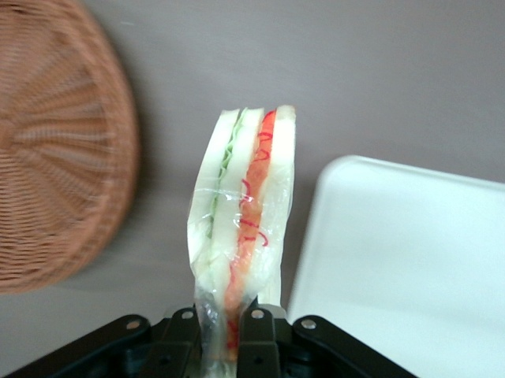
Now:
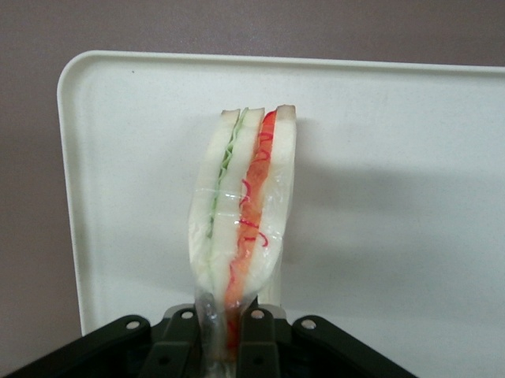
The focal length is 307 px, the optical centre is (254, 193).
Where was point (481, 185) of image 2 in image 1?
out of view
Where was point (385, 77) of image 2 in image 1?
out of view
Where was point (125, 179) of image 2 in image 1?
[344, 242]
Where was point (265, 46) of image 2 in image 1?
[471, 166]
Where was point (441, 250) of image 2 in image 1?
out of view
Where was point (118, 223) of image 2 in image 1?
[327, 273]
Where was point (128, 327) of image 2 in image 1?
on the gripper
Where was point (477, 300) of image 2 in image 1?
out of view
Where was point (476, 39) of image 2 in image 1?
out of view
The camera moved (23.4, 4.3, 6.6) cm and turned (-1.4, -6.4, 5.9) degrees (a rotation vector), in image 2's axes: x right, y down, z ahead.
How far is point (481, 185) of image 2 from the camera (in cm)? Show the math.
Same point in image 1: out of view, so can't triangulate
Estimated depth ≈ 21.2 cm
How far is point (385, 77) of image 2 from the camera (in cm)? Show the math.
Same point in image 1: out of view, so can't triangulate
Estimated depth ≈ 20.2 cm
